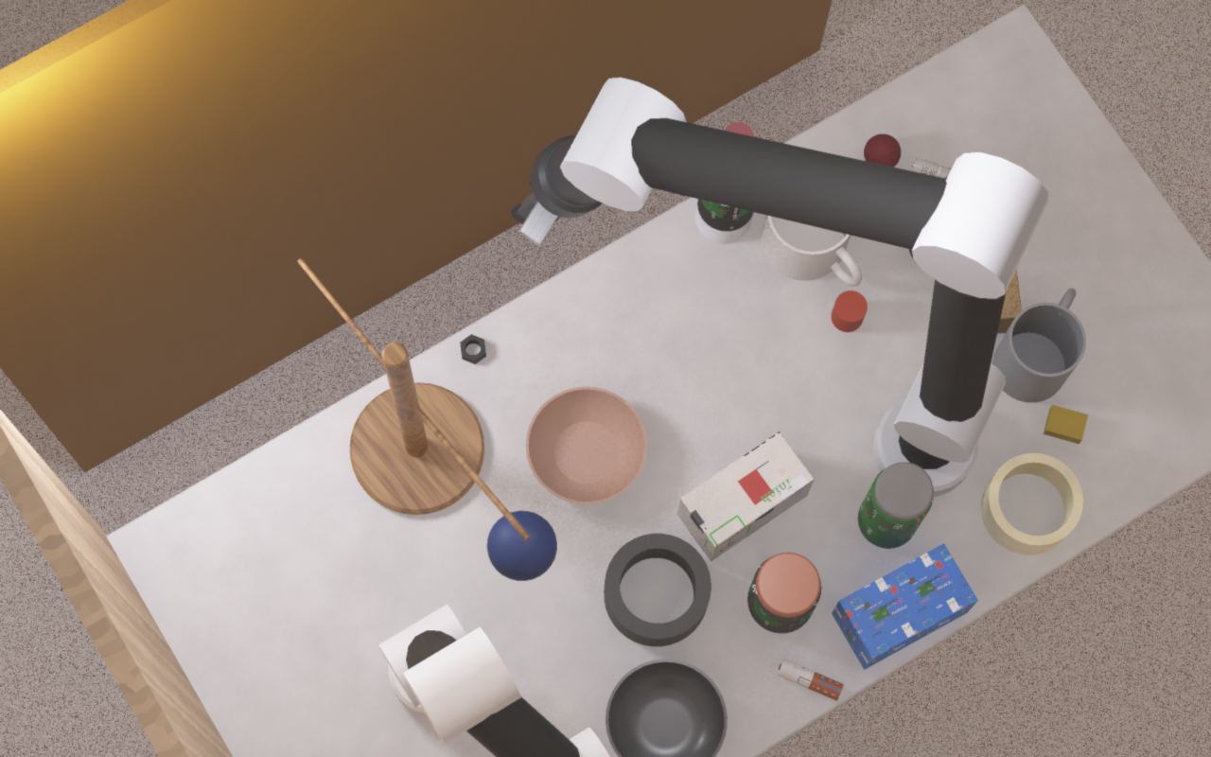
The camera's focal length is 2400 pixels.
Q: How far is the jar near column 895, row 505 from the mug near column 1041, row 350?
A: 0.30 m
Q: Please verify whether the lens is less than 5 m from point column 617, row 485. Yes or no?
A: Yes
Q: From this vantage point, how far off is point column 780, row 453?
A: 2.41 m
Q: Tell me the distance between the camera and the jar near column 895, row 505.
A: 2.33 m
